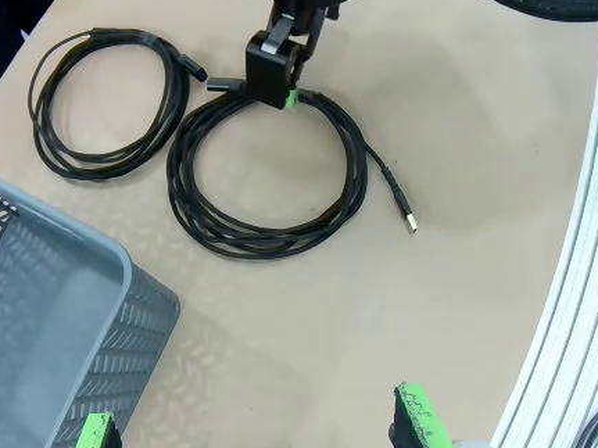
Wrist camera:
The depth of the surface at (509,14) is 0.483 meters.
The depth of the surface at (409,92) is 0.450 meters.
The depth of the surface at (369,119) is 0.440 meters.
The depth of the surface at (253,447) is 0.359 meters.
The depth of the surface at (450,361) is 0.380 meters.
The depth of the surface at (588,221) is 0.458 meters.
